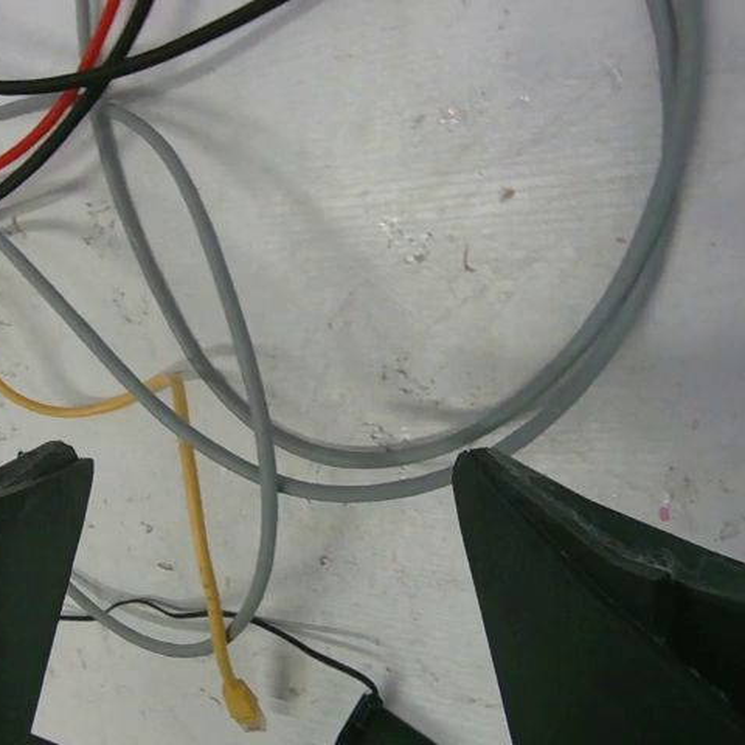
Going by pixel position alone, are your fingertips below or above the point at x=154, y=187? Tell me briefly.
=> The fingertips appear below the point at x=154, y=187 in the photo.
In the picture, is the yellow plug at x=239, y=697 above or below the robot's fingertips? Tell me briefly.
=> The yellow plug at x=239, y=697 appears below the robot's fingertips in the picture.
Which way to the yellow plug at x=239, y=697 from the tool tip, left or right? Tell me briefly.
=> To grasp the yellow plug at x=239, y=697, the jaws have to slide left.
